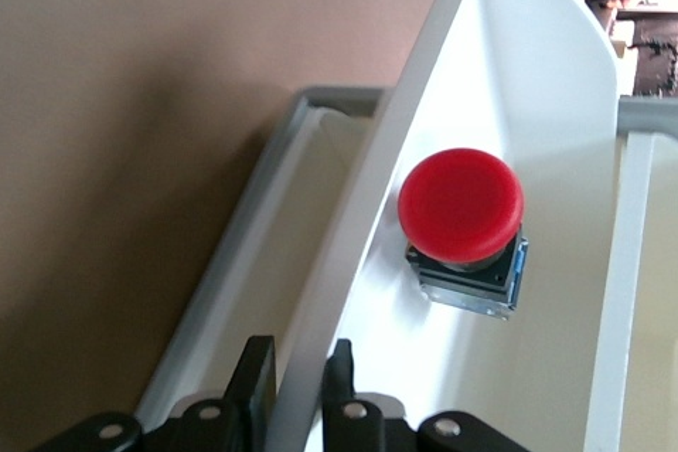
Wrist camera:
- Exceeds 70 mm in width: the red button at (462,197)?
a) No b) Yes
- a
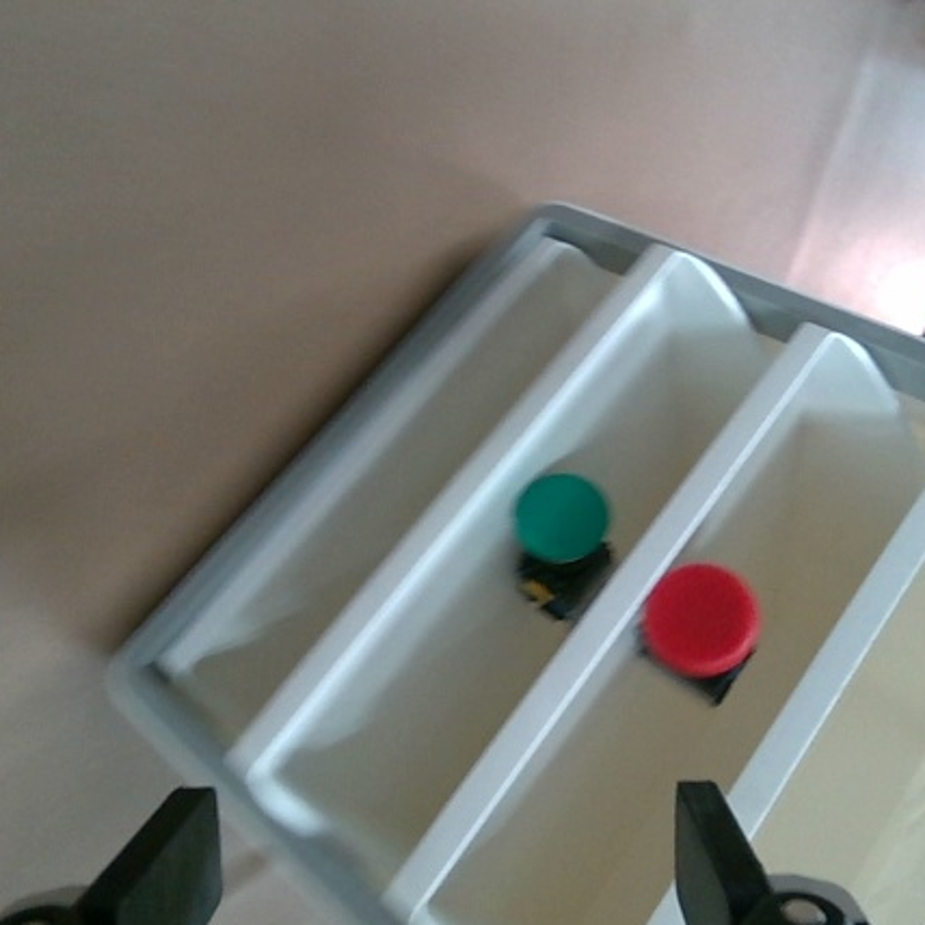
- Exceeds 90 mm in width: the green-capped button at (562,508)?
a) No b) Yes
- a
